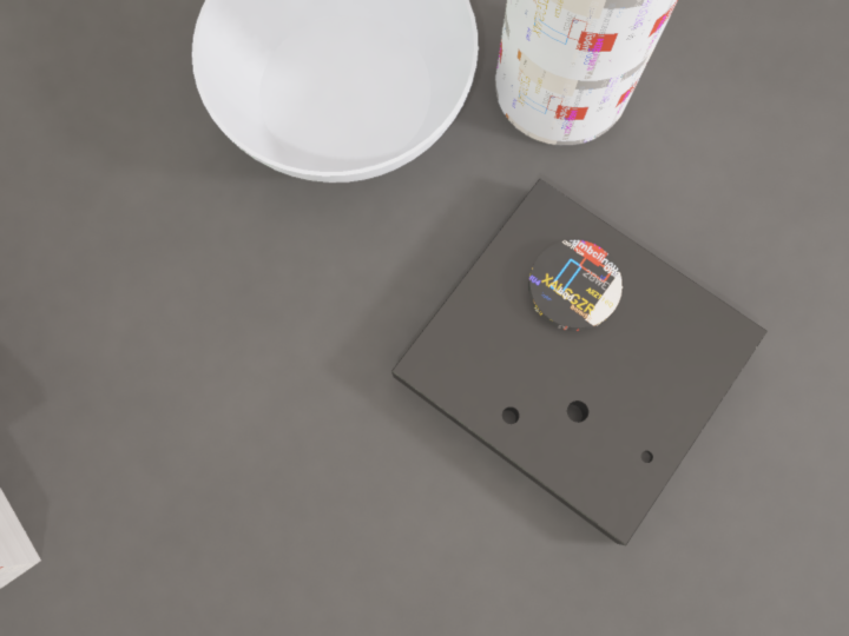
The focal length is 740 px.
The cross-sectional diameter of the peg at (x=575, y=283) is 4.0 cm.
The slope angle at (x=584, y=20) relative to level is 90 degrees.
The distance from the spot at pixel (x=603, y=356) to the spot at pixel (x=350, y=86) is 18.2 cm.
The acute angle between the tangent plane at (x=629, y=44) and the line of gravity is 0 degrees.
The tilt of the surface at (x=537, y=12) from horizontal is 90 degrees.
